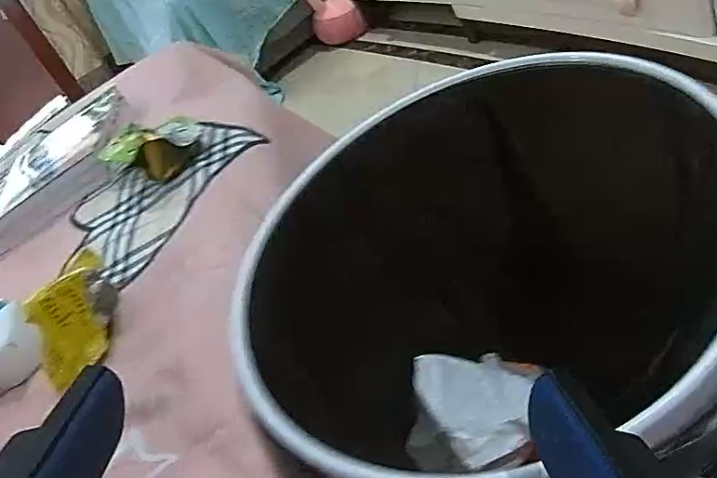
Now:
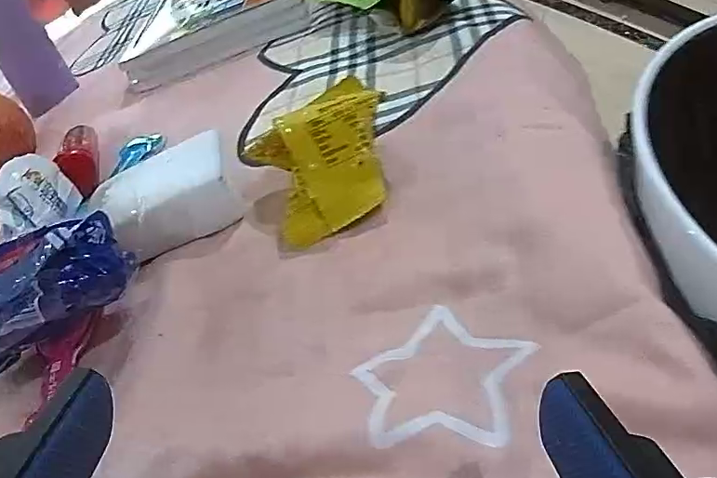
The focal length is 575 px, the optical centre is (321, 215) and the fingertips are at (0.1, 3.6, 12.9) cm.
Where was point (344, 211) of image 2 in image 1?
[79, 362]
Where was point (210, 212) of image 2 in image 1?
[12, 368]
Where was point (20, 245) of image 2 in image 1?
out of view
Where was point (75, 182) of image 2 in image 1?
out of view
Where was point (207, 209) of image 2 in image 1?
[9, 367]
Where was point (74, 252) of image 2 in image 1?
out of view
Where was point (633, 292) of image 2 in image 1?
[230, 415]
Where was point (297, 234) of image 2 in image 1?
[57, 381]
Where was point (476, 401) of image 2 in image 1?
out of view
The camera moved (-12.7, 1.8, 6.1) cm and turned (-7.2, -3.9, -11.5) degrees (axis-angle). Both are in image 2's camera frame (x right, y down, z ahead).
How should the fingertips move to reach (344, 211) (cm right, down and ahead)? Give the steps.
Same point in image 1: (79, 362)
Lens distortion: too large to triangulate
Depth by eye ≈ 23.5 cm
Right of the camera = (x − centre x) × depth ÷ focal length = (344 − 321) × 23.5 ÷ 575 = 0.9 cm
Down from the camera = (y − centre y) × depth ÷ focal length = (211 − 215) × 23.5 ÷ 575 = -0.2 cm
Offset = (right, down, depth) − fingertips = (0.9, -0.2, 23.5) − (0.1, 3.6, 12.9) = (0.8, -3.8, 10.6) cm
Between the fingers? no
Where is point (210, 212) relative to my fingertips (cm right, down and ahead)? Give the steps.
Same point in image 1: (12, 368)
Lens distortion: too large to triangulate
Depth by eye ≈ 26.5 cm
Right of the camera = (x − centre x) × depth ÷ focal length = (210 − 321) × 26.5 ÷ 575 = -5.1 cm
Down from the camera = (y − centre y) × depth ÷ focal length = (212 − 215) × 26.5 ÷ 575 = -0.1 cm
Offset = (right, down, depth) − fingertips = (-5.1, -0.1, 26.5) − (0.1, 3.6, 12.9) = (-5.2, -3.7, 13.6) cm
Between the fingers? no
